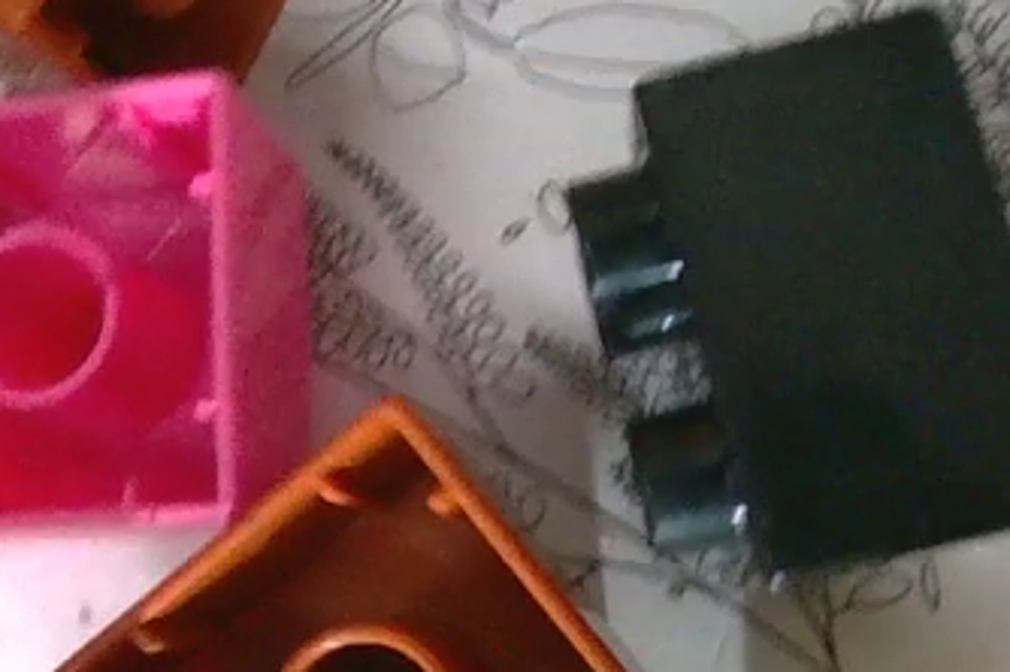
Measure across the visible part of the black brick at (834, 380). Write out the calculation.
Actual size ≈ 3.1 cm
Edges: (747, 52), (882, 558)
Apparent size = √((882 - 747)² + (558 - 52)²) = 524 px
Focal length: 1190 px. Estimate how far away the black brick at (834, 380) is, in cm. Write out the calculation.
Distance from the camera = focal length × actual size / apparent size = 1190 × 3.1 / 524 = 7.0 cm
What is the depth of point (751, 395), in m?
0.069
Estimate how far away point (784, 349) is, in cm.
6.9
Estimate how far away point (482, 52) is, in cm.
10.6
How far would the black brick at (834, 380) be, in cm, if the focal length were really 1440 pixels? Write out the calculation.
Distance from the camera = focal length × actual size / apparent size = 1440 × 3.1 / 524 = 8.5 cm
